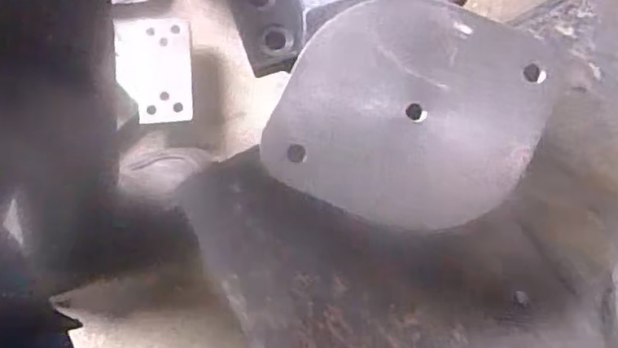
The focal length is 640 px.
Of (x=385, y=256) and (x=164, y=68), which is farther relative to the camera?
(x=164, y=68)

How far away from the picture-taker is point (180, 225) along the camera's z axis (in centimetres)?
67.0

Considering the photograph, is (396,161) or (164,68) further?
(164,68)

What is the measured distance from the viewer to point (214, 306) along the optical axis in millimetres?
680

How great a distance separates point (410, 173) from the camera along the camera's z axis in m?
0.356

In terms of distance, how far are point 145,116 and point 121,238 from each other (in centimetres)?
15.0

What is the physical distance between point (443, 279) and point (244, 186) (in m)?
0.140

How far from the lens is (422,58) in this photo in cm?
37.3

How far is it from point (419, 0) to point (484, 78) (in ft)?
0.194

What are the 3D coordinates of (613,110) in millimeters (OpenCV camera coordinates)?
(208, -45, 466)

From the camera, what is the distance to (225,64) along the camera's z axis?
0.805m

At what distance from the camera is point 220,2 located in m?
0.834

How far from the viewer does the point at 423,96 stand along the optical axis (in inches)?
14.48

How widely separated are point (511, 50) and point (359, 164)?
11.1 centimetres

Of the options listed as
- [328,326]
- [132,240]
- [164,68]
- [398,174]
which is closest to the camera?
[398,174]

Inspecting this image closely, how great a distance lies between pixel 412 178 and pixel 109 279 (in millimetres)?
437

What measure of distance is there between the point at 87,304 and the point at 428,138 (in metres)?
0.469

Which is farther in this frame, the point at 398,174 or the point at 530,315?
the point at 530,315

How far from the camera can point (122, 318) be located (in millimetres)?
681

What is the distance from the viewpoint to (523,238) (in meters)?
0.426

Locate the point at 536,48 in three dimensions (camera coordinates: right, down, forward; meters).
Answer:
(0.127, -0.071, 0.375)

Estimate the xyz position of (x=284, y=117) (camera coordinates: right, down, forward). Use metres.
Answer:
(-0.014, -0.032, 0.360)

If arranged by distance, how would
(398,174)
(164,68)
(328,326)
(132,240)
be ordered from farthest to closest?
1. (164,68)
2. (132,240)
3. (328,326)
4. (398,174)
